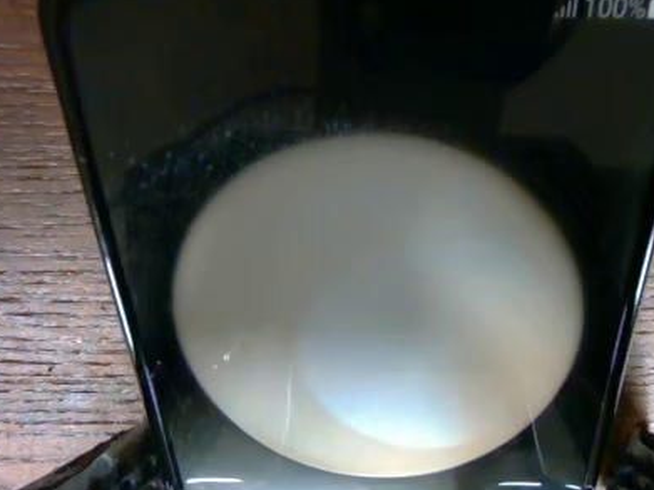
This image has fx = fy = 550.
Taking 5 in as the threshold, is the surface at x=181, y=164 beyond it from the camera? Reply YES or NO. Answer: NO
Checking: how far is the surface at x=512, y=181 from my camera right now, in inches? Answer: 2.6
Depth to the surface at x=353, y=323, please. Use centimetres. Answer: 7.3
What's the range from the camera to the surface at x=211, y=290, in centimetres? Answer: 7.6
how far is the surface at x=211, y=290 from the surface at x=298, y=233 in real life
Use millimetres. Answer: 15
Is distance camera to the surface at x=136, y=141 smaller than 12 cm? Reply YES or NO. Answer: YES
